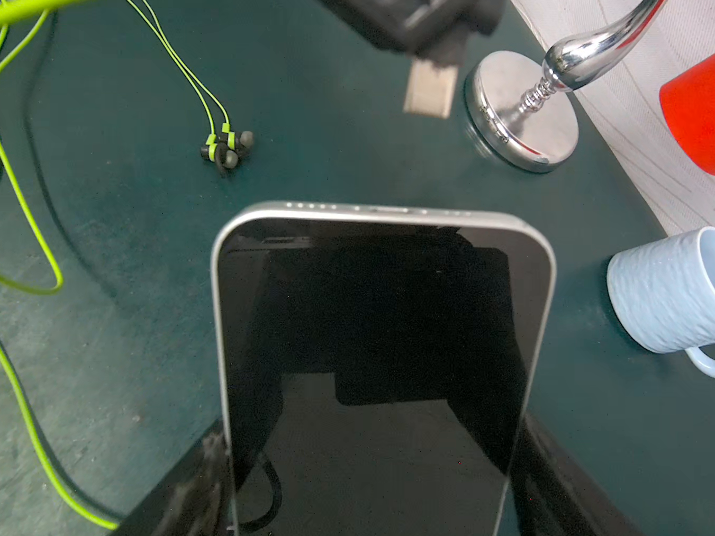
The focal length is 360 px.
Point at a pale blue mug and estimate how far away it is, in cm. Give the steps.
Pixel: (688, 292)
Endpoints: (671, 237), (713, 376)
Span in the image = √((713 − 671)² + (376 − 237)²) = 145 px
Real span ≈ 13.8 cm
Depth = focal length × real span ÷ span in the image = 360 × 13.8 ÷ 145 = 34.3 cm
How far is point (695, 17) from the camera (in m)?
0.427
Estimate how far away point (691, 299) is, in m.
0.317
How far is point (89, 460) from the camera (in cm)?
18.5
